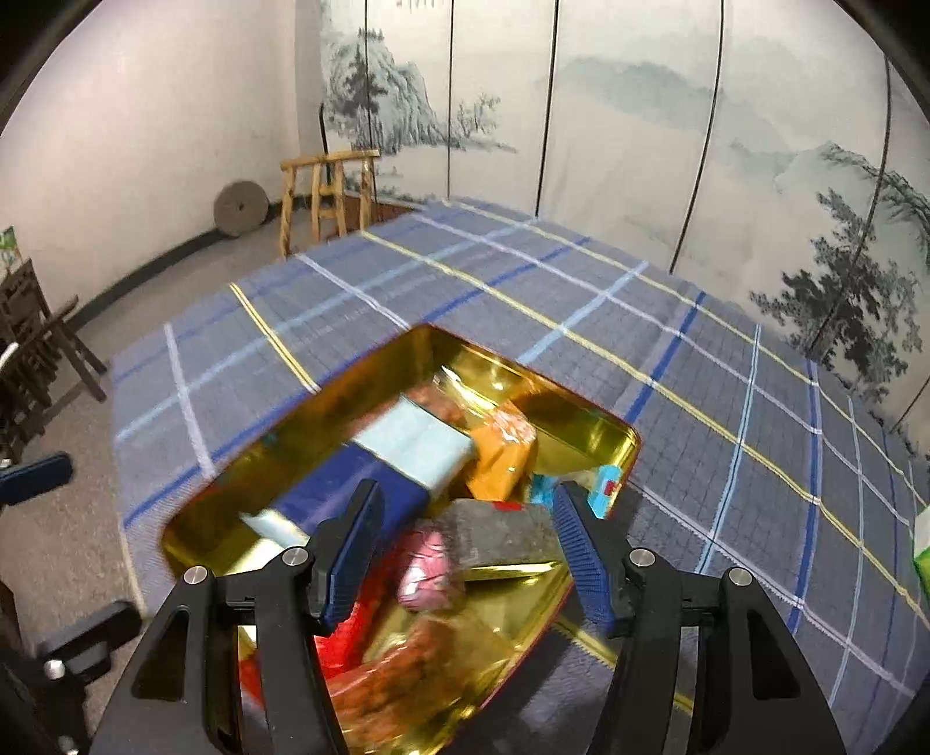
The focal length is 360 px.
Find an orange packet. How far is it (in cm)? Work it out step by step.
Position in the image: (503, 459)
Edges: (476, 449), (535, 456)
Size in pixels = sqrt((535 - 476)^2 + (456 - 449)^2) = 59 px
Actual size: about 3.4 cm
Depth = focal length * actual size / size in pixels = 360 * 3.4 / 59 = 20.7 cm
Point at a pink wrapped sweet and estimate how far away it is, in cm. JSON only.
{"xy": [428, 567], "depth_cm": 16.0}
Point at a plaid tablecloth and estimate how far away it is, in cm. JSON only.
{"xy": [698, 360], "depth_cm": 32.5}
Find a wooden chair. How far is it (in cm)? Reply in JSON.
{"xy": [329, 192], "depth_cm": 111.9}
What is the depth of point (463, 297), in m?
0.379
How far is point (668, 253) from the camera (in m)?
0.870
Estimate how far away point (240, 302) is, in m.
0.372
